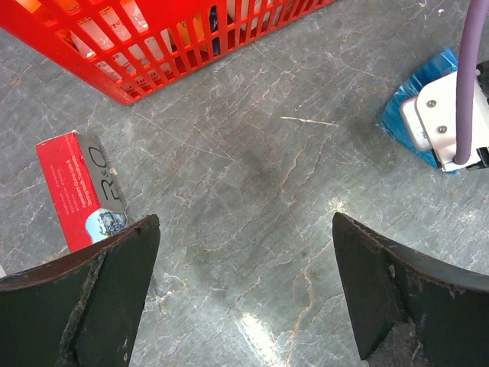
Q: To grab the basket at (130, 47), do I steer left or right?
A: left
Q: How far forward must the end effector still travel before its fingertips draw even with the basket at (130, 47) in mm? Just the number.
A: 164
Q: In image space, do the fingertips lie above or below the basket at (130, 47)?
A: below
